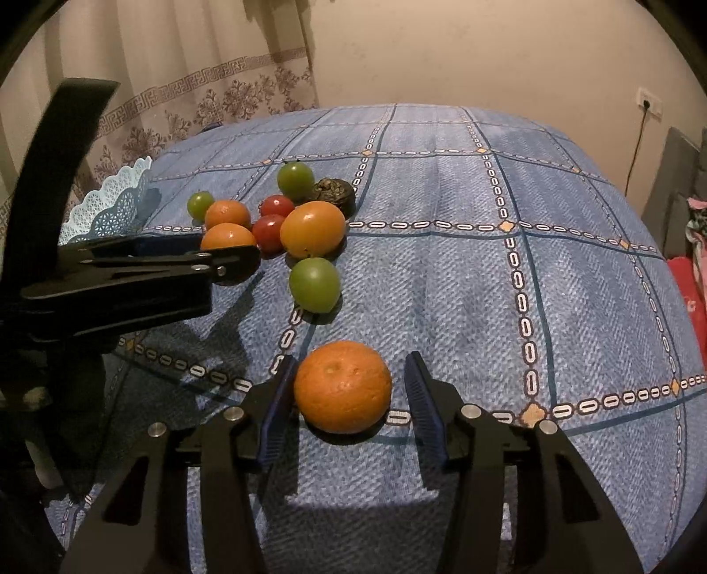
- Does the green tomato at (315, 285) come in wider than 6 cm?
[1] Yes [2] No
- 2
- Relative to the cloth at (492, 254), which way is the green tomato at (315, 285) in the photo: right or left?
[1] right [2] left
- 2
